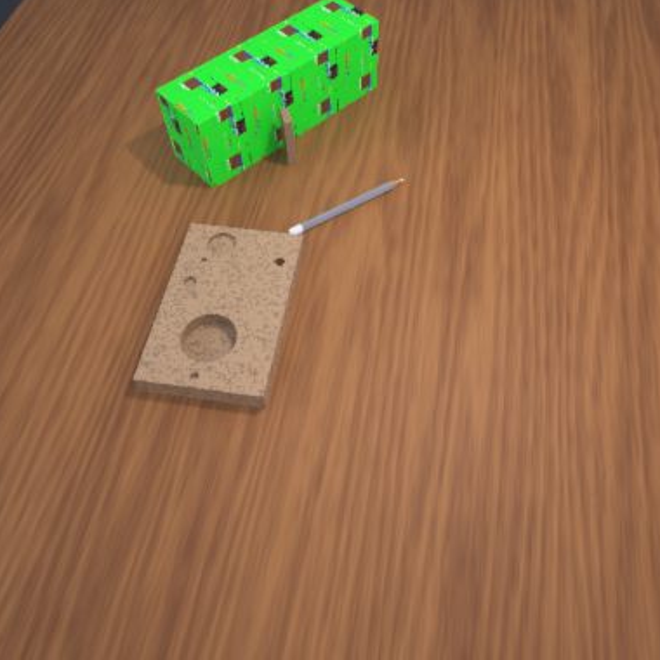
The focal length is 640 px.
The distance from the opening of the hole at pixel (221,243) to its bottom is 0.005 m.
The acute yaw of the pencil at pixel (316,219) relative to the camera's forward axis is 62°.
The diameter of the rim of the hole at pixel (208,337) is 0.050 m.
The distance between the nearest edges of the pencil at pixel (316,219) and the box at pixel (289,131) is 0.082 m.
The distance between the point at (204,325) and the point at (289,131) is 0.229 m.
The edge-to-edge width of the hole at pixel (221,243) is 0.028 m.
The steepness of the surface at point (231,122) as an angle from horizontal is 90°.
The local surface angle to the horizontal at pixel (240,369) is 0°.
